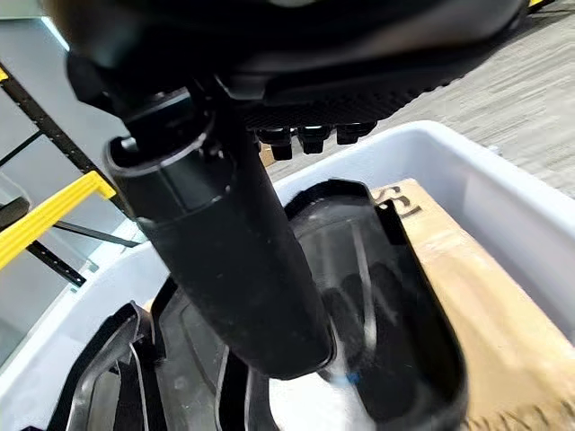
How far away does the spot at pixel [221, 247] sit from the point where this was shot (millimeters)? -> Its depth is about 65mm.
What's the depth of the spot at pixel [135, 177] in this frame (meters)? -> Around 0.05m.
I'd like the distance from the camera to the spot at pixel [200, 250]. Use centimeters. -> The camera is 6cm from the spot at pixel [200, 250].
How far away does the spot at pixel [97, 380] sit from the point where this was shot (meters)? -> 0.31m, roughly.
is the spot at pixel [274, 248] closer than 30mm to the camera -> no
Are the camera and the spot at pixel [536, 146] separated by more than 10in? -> yes
